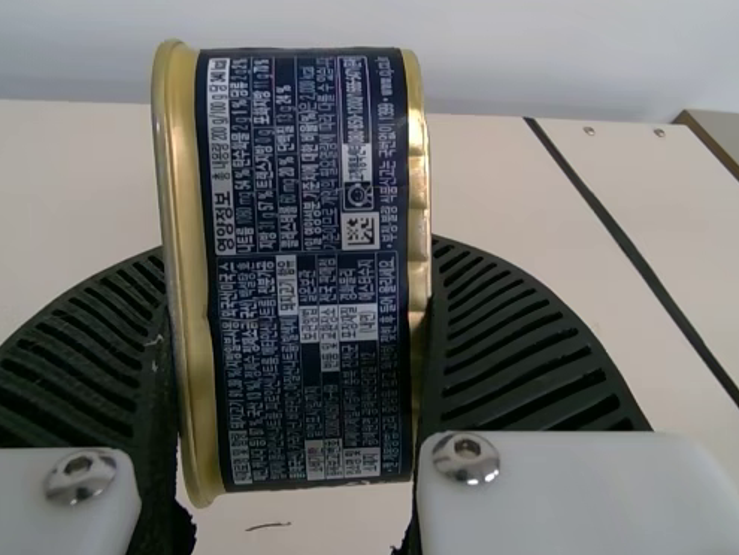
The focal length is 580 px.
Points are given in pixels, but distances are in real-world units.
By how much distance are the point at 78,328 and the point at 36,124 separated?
37.2cm

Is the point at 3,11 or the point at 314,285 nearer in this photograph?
the point at 314,285

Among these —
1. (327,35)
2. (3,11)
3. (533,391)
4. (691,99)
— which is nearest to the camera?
(533,391)

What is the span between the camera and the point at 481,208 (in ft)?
1.75

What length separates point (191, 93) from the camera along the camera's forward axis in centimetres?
9.6

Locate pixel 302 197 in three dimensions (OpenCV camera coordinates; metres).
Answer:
(-0.012, -0.014, 0.101)

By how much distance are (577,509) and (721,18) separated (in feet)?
2.60

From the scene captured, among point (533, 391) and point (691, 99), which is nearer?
point (533, 391)

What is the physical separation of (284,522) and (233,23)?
1.215 ft

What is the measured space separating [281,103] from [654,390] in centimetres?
45.7

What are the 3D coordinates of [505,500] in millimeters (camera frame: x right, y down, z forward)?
(15, 25, 66)

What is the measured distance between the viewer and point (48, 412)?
8.1 cm

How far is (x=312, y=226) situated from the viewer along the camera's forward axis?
0.10 meters

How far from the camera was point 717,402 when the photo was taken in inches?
18.92

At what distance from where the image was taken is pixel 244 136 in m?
0.10

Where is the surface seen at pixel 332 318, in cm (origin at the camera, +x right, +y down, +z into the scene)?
(-0.7, 0.7, 10.5)

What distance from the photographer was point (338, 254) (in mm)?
103

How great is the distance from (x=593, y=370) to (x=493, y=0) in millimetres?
535

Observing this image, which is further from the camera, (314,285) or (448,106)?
(448,106)

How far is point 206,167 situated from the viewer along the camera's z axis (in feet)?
0.32

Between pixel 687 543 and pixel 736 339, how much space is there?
56.5 centimetres

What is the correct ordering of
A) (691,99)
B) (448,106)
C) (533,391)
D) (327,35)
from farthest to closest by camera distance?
(691,99) → (448,106) → (327,35) → (533,391)

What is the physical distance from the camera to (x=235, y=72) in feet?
0.32
